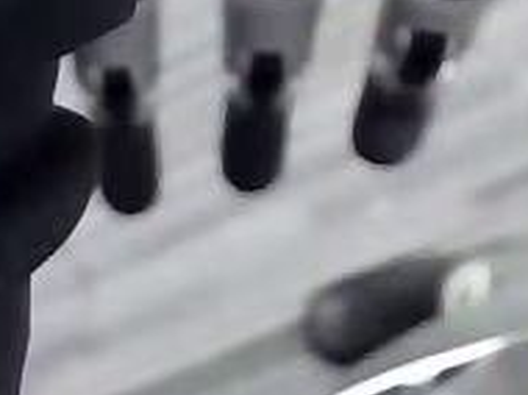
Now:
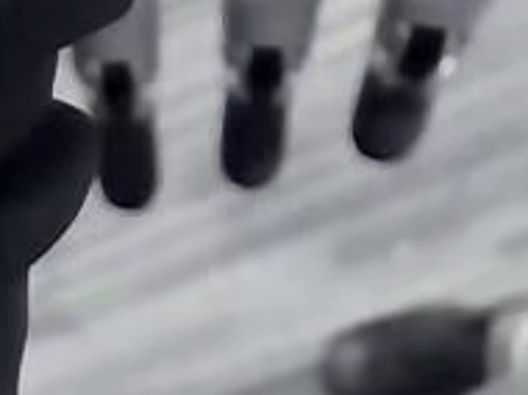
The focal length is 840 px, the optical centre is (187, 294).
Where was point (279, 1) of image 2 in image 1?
on the gripper
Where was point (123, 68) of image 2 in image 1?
on the gripper
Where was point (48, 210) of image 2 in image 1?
on the gripper
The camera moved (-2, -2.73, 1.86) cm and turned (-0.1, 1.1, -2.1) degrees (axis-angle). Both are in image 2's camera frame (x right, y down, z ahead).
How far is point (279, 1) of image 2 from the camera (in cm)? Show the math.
In image 1: it moves with the camera, so can't triangulate
Estimated depth ≈ 14.2 cm
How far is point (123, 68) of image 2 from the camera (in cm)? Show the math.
In image 1: it moves with the camera, so can't triangulate
Estimated depth ≈ 14.6 cm
